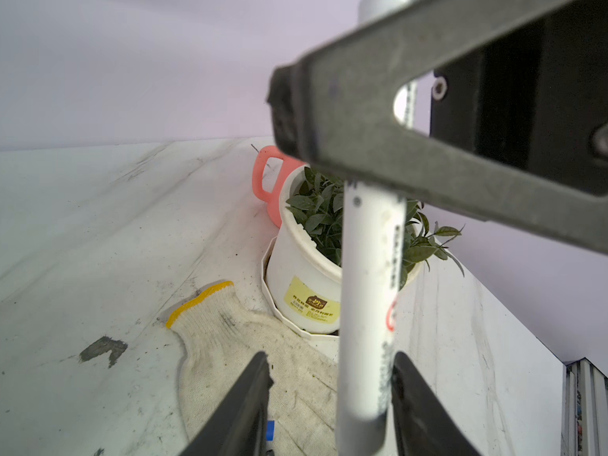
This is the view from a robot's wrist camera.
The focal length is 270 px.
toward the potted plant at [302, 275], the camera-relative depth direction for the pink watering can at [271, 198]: closer
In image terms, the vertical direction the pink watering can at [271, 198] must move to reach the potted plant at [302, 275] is down.
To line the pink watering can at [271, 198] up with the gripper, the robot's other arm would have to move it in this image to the right.
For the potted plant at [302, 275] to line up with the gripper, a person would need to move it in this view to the right.
